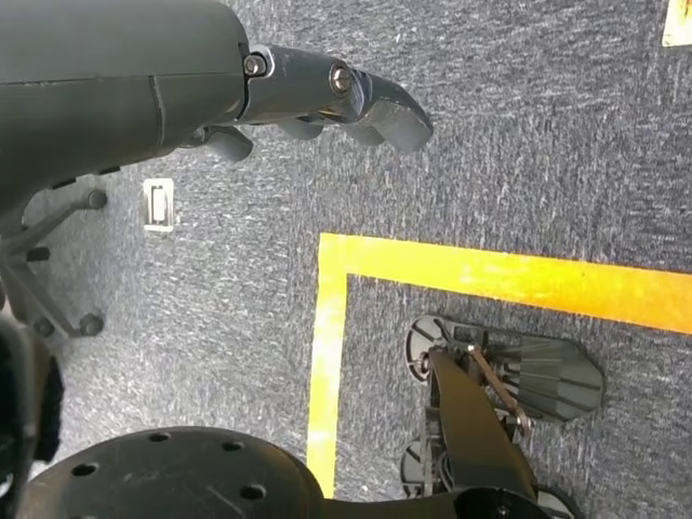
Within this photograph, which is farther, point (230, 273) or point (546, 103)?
point (230, 273)

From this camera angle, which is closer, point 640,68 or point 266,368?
point 640,68

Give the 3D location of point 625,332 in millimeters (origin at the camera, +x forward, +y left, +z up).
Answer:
(489, -277, -73)

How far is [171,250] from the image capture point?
2.846 feet

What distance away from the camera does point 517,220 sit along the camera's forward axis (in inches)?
21.26

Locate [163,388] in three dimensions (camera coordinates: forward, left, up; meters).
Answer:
(0.889, 0.359, -0.254)

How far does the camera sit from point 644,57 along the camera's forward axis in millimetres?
476

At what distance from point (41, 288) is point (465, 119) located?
105.2cm

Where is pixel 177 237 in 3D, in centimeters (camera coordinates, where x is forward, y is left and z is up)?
(85.6, 31.7, 4.2)

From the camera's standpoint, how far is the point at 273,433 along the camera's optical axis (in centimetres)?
74.2

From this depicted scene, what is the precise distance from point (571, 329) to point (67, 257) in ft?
3.501

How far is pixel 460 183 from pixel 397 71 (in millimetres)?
170

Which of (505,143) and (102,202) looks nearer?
(505,143)

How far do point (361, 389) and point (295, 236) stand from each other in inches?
9.55

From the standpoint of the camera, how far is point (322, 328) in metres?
0.685

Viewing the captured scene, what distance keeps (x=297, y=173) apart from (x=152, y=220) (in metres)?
0.366

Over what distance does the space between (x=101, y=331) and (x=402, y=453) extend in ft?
2.448

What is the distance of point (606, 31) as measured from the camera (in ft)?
1.615

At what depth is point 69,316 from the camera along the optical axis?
3.523 feet

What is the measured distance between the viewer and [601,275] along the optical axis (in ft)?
1.634

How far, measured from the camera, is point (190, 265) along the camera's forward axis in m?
0.838
